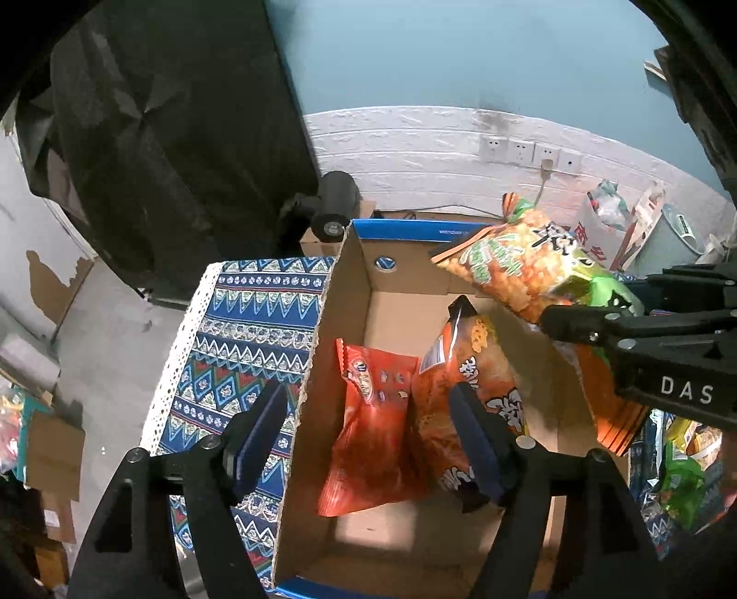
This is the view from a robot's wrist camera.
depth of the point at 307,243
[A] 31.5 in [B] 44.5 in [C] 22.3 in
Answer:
[A]
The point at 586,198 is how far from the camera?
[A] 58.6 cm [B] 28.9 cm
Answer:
[A]
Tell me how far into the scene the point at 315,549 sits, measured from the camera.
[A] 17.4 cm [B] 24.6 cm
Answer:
[A]
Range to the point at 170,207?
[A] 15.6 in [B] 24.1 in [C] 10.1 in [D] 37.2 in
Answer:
[A]
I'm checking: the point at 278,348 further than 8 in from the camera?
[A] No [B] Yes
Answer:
[B]
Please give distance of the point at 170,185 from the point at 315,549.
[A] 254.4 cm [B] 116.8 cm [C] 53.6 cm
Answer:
[C]
